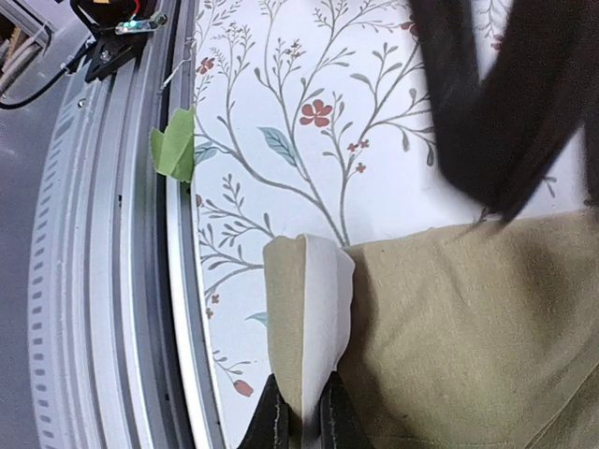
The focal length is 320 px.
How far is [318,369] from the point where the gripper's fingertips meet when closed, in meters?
0.022

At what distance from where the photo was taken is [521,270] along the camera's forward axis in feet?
0.276

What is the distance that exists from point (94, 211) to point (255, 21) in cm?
16.0

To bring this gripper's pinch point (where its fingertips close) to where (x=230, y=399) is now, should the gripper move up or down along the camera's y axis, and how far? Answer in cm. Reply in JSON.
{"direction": "down", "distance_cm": 1.8}

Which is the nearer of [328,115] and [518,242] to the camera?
[518,242]

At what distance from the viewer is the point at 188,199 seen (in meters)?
0.175

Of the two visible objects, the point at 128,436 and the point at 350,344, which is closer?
the point at 350,344

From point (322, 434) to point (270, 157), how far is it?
0.364ft

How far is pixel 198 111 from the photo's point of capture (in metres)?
0.166

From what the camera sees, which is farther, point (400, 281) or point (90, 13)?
point (90, 13)

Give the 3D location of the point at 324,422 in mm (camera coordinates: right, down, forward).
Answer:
(6, 49, 67)

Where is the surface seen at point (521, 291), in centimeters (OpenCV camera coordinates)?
(6.9, 2.2, 8.2)

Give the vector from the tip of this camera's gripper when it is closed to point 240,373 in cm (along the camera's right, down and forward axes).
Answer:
(-2.5, 0.7, 2.0)

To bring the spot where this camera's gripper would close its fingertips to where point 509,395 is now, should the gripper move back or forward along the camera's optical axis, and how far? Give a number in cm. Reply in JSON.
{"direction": "back", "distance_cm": 2.0}

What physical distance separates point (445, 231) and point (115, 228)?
16.8cm

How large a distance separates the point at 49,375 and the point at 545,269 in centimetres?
26.6

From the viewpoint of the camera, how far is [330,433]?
0.062 metres

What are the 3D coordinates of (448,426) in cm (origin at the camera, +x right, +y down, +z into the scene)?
(4.6, 6.3, 7.8)

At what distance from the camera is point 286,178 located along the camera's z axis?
13.4cm

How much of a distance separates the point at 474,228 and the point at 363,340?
0.173ft

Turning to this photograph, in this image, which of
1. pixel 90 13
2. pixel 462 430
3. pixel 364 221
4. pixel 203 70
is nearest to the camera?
pixel 462 430

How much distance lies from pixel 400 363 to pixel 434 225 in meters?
0.050

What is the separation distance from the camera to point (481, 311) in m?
0.085

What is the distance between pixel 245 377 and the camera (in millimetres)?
113

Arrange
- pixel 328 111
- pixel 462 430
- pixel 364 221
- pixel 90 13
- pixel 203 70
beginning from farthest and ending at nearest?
pixel 90 13 → pixel 203 70 → pixel 328 111 → pixel 364 221 → pixel 462 430

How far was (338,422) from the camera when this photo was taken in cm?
6.5

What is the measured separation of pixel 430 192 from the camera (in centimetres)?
11.2
